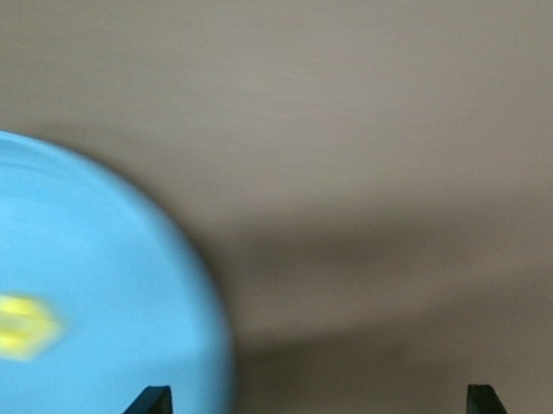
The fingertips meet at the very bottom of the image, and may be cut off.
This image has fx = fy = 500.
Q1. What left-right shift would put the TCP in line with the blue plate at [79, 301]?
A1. Left: 11.0 centimeters

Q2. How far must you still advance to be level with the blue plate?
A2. Approximately 5.4 centimeters

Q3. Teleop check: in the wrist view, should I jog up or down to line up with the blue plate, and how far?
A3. Up: 1.6 centimeters

